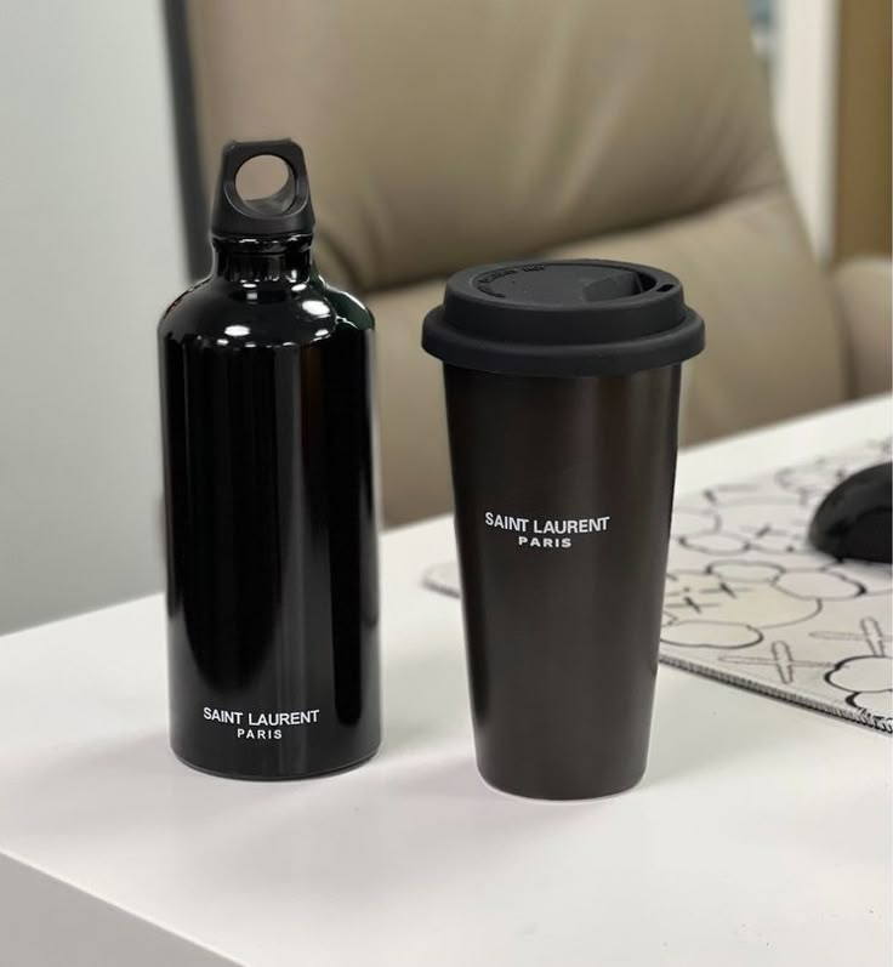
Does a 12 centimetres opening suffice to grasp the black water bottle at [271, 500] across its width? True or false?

true

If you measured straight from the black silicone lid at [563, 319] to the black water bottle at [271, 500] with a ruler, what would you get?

13.1 centimetres

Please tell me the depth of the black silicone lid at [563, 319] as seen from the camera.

84.5 centimetres

